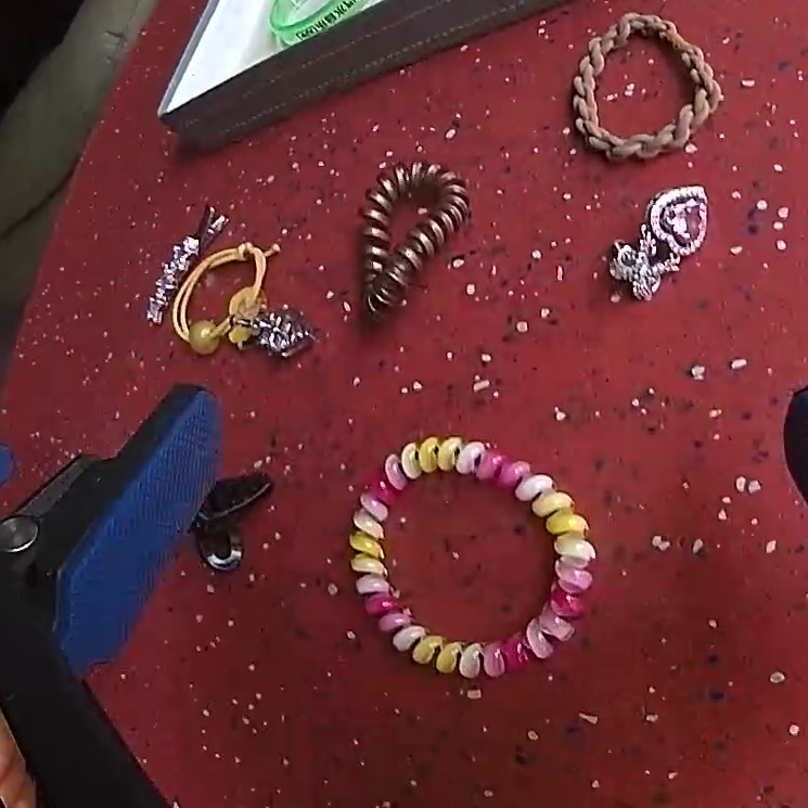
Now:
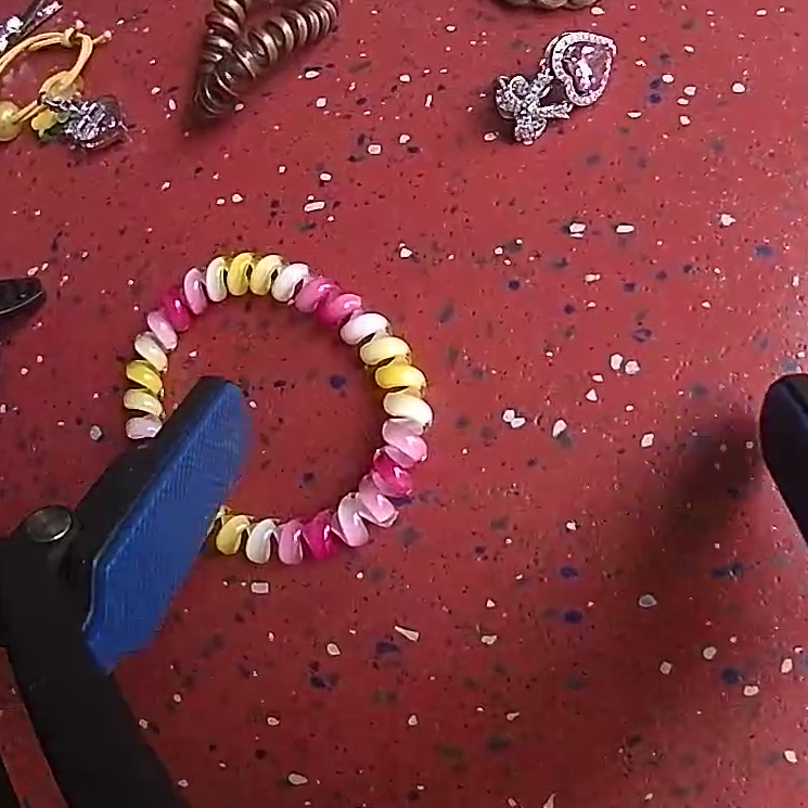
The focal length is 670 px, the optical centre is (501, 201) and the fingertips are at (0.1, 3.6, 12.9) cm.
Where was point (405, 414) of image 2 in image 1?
[571, 554]
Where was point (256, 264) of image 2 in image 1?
[441, 445]
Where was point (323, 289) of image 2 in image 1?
[497, 460]
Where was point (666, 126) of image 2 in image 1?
[765, 255]
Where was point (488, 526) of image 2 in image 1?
[646, 630]
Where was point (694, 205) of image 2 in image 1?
[797, 328]
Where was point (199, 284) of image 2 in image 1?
[397, 466]
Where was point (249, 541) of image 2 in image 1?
[462, 661]
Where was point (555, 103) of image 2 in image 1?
[664, 259]
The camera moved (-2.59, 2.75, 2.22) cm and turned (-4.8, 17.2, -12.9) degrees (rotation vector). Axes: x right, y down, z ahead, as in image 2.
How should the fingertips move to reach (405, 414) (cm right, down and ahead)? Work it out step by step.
In image 1: (571, 554)
Lens distortion: noticeable, but triangulation still works here
Corrected for the turn = (571, 554) rotated by (4.8, -17.2, 12.9) degrees = (296, 479)
Shift in x = 296 - 405 = -109 px
Pixels from centre = 296 - 501 = -205 px
Depth = (focal length * move right - pixels from centre * move ahead) / shift = (670 * (-2.59) - (-205) * 2.22) / (-109) = (-1735.3 - (-455.1)) / (-109) = -1280.2 / (-109) = 11.7 cm
Right of the camera: about -1.8 cm
Down from the camera: about 3.9 cm
Offset = (right, down, depth) - fingertips = (-1.8, 3.9, 11.7) - (0.1, 3.6, 12.9) = (-1.9, 0.3, -1.2) cm
Is that point where the fingertips would close? yes
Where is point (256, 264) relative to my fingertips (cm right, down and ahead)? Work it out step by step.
In image 1: (441, 445)
Lens distortion: too large to triangulate
Estimated depth: about 13.9 cm
Right of the camera: about -5.3 cm
Down from the camera: about 1.4 cm
Offset = (right, down, depth) - fingertips = (-5.3, 1.4, 13.9) - (0.1, 3.6, 12.9) = (-5.4, -2.2, 1.0) cm
Is that point where the fingertips would close? no
